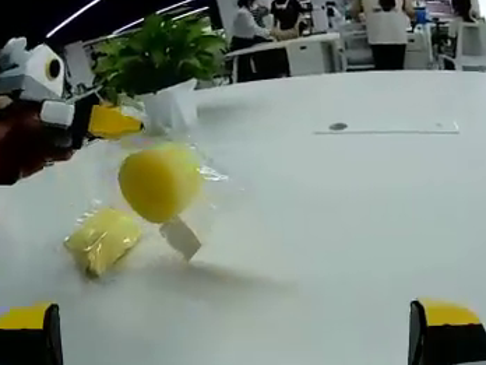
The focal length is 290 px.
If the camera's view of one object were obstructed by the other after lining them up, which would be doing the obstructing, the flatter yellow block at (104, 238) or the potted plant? the flatter yellow block
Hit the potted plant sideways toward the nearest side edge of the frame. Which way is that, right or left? left
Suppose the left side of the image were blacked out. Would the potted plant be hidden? yes
